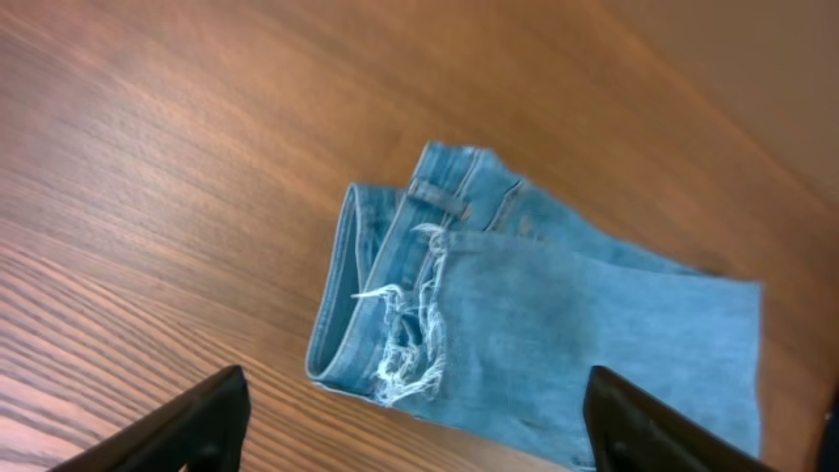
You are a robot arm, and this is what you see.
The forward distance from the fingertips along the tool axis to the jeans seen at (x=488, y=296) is 0.207 metres.
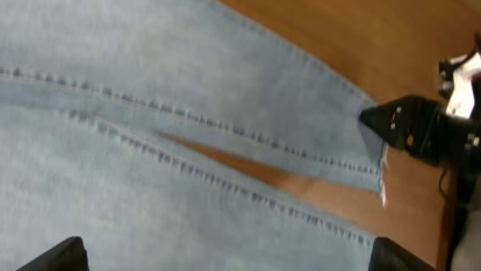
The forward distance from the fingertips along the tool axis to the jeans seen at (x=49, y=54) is 0.272 metres.
